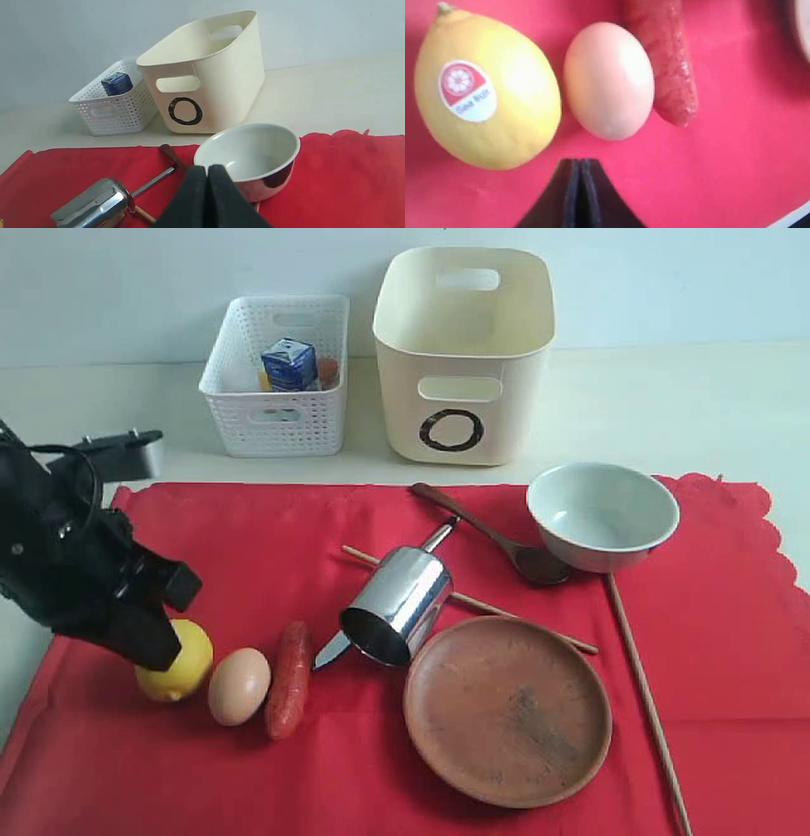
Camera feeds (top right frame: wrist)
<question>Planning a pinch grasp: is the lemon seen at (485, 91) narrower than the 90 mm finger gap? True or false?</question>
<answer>True</answer>
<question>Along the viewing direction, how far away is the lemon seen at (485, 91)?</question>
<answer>124 mm</answer>
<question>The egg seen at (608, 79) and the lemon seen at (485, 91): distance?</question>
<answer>54 mm</answer>
